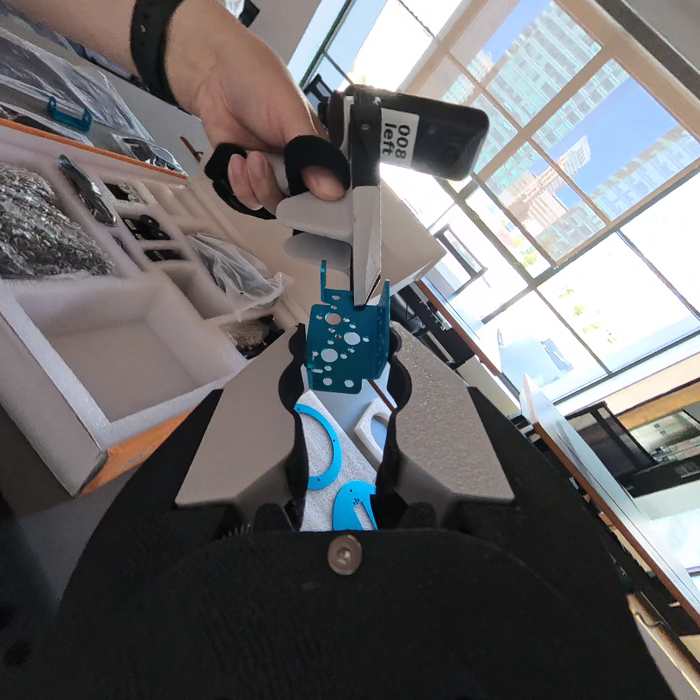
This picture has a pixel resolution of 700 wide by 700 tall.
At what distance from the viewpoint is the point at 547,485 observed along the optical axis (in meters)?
0.065

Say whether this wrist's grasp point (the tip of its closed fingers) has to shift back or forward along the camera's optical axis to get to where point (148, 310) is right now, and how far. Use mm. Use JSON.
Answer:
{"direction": "forward", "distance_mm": 172}

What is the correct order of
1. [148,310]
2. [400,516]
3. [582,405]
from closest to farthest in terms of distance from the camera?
[148,310], [400,516], [582,405]

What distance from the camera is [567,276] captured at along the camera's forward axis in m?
2.976

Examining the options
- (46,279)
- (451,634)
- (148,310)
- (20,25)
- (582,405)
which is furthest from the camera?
(582,405)

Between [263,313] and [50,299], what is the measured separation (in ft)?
0.666

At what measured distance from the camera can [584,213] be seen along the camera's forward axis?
2798mm

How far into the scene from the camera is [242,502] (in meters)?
0.063

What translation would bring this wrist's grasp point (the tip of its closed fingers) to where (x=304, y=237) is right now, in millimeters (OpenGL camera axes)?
(-29, 63, -44)

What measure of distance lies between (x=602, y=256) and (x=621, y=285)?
0.331m

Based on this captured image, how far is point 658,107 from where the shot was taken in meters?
2.408

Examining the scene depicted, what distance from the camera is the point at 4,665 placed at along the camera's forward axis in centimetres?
15.1

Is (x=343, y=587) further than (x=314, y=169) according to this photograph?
No

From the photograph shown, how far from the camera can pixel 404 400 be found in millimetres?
90

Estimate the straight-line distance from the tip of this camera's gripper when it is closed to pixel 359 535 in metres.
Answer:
0.111

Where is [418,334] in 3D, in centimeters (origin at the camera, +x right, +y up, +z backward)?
(46.9, 10.9, -201.6)

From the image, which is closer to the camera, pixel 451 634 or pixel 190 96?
pixel 451 634

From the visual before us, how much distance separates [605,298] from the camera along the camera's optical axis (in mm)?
2895

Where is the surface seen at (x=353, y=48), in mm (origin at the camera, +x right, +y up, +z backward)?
(35, 3444, -3353)

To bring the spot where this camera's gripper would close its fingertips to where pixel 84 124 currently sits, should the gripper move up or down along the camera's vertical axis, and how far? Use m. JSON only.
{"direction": "up", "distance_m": 0.351}

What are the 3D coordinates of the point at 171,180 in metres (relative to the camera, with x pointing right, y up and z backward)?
(-0.259, 0.247, -0.427)

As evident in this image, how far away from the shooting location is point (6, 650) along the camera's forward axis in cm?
15.4

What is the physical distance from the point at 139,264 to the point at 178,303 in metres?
0.058

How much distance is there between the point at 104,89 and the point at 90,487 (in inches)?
30.91

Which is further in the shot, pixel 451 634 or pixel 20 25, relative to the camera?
pixel 20 25

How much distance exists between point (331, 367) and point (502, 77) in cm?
401.5

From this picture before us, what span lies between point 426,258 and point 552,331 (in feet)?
10.759
